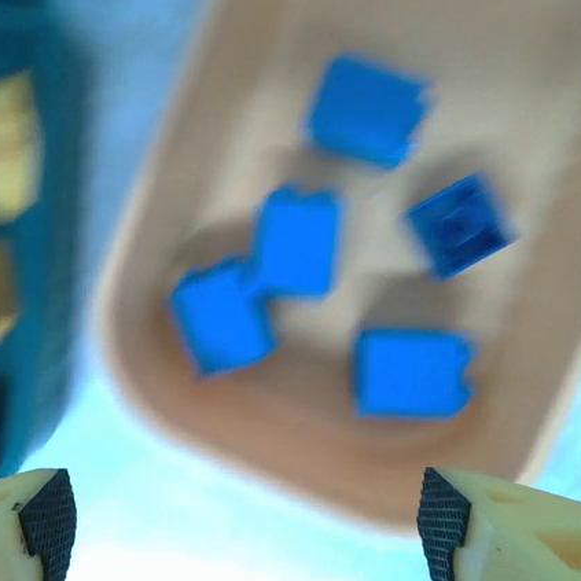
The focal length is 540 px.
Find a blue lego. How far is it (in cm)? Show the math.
Pixel: (368, 113)
Endpoints: (318, 95), (415, 129)
Size in pixels = sqrt((415 - 318)^2 + (129 - 95)^2) = 103 px
Actual size ≈ 4.0 cm
Distance = focal length * actual size / size in pixels = 540 * 4.0 / 103 = 21.0 cm
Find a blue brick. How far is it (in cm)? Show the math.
Pixel: (459, 227)
Endpoints: (424, 245), (496, 209)
Size in pixels = sqrt((496 - 424)^2 + (245 - 209)^2) = 80 px
Actual size ≈ 3.1 cm
Distance = focal length * actual size / size in pixels = 540 * 3.1 / 80 = 20.9 cm
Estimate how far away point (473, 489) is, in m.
0.08
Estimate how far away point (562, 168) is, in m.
0.22
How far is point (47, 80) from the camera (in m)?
0.21
